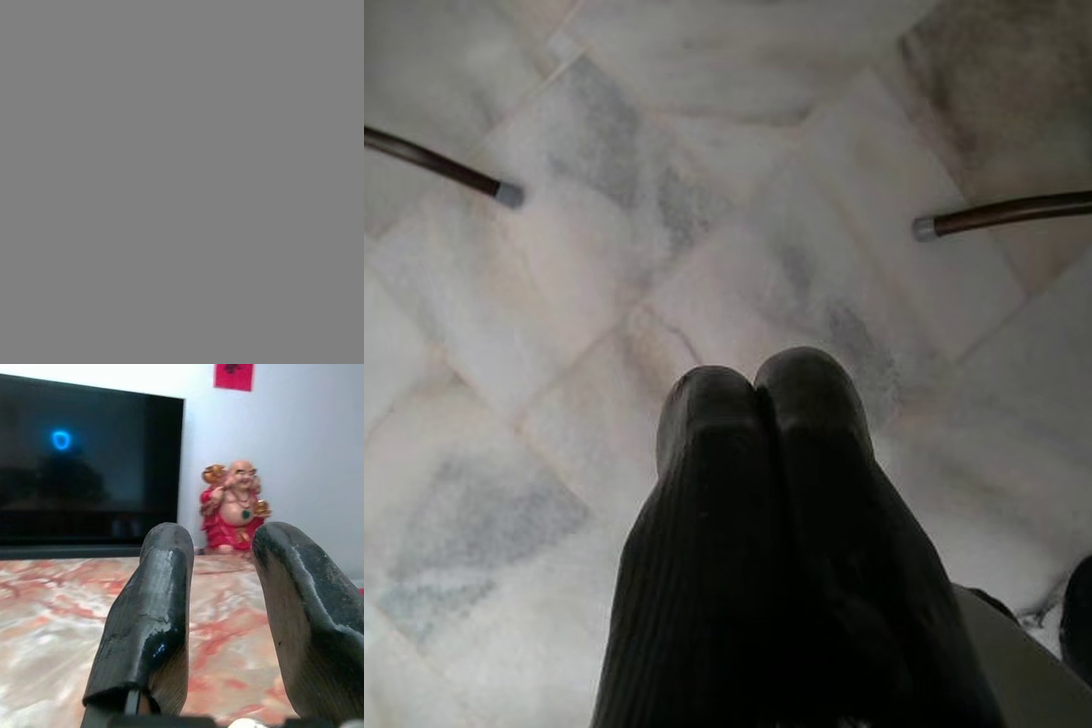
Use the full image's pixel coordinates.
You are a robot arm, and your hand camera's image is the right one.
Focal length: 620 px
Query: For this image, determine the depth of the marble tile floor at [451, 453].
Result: 70.6cm
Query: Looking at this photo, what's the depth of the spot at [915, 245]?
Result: 68.1cm
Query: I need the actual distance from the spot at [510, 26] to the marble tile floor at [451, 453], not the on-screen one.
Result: 53.1cm
